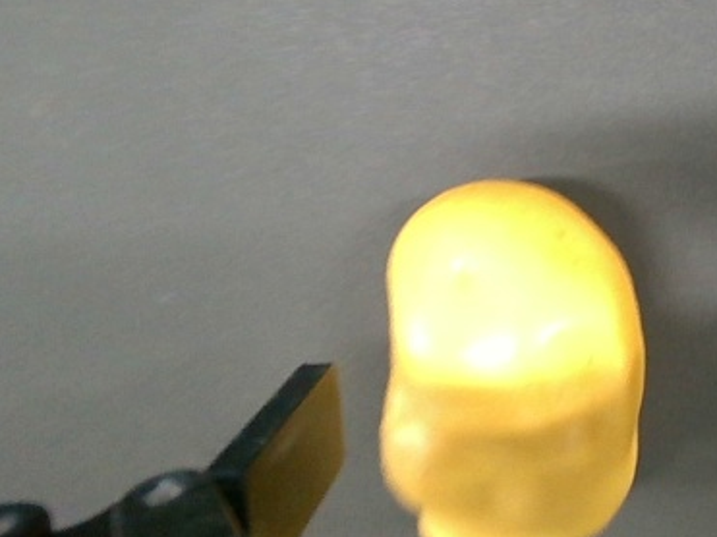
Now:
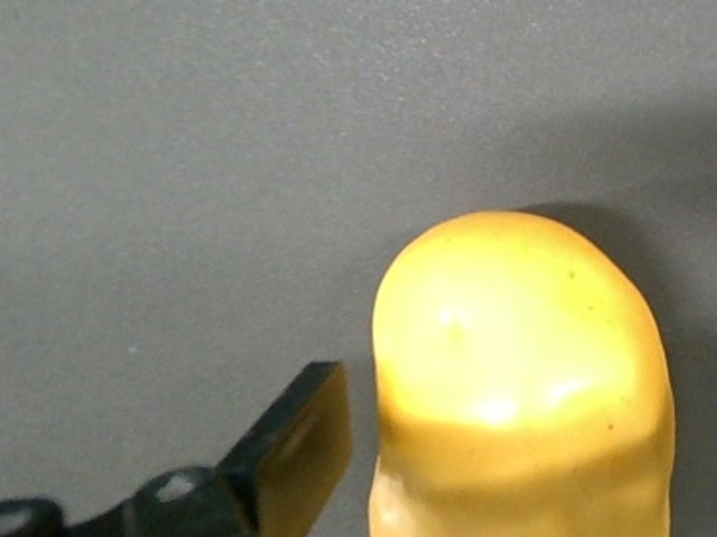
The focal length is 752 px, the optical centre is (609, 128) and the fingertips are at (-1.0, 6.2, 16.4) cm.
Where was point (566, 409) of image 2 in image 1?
[555, 344]
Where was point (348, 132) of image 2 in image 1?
[366, 110]
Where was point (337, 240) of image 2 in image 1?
[354, 204]
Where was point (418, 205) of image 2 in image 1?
[426, 176]
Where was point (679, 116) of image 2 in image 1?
[655, 106]
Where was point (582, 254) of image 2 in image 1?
[570, 219]
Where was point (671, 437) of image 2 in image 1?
[641, 377]
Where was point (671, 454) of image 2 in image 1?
[640, 392]
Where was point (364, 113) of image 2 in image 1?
[381, 93]
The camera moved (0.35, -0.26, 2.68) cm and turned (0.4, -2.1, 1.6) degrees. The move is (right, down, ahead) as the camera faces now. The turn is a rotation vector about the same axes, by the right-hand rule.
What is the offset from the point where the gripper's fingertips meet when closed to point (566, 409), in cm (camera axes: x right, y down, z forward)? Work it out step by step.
Same point in image 1: (555, 344)
Lens distortion: small
Corrected for the turn = (555, 344) rotated by (-0.4, 2.1, -1.6) degrees = (589, 350)
Shift in y = 350 - 409 = -59 px
Pixels from centre = 350 - 128 = 222 px
Depth = (focal length * move down - pixels from centre * move ahead) / shift = (752 * (-0.26) - 222 * 2.68) / (-59) = (-195.52 - 594.96) / (-59) = -790.48 / (-59) = 13.4 cm
Right of the camera = (x - centre x) * depth / focal length = (566 - 609) * 13.4 / 752 = -0.8 cm
Down from the camera = (y - centre y) * depth / focal length = (409 - 128) * 13.4 / 752 = 5.0 cm
From the fingertips = (right, down, depth) - fingertips = (-0.8, 5.0, 13.4) - (-1.0, 6.2, 16.4) = (0.2, -1.2, -3.0) cm
Would closing now pinch that exact spot? maybe
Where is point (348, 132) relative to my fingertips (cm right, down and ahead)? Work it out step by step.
Same point in image 1: (366, 110)
Lens distortion: small
Corrected for the turn = (366, 110) rotated by (-0.4, 2.1, -1.6) degrees = (396, 122)
Shift in x = 396 - 348 = 48 px
Pixels from centre = 396 - 609 = -213 px
Depth = (focal length * move right - pixels from centre * move ahead) / shift = (752 * 0.35 - (-213) * 2.68) / 48 = (263.2 - (-570.84)) / 48 = 834.04 / 48 = 17.4 cm
Right of the camera = (x - centre x) * depth / focal length = (348 - 609) * 17.4 / 752 = -6.0 cm
Down from the camera = (y - centre y) * depth / focal length = (132 - 128) * 17.4 / 752 = 0.1 cm
From the fingertips = (right, down, depth) - fingertips = (-6.0, 0.1, 17.4) - (-1.0, 6.2, 16.4) = (-5.0, -6.1, 1.0) cm
Would closing now pinch that exact spot? no
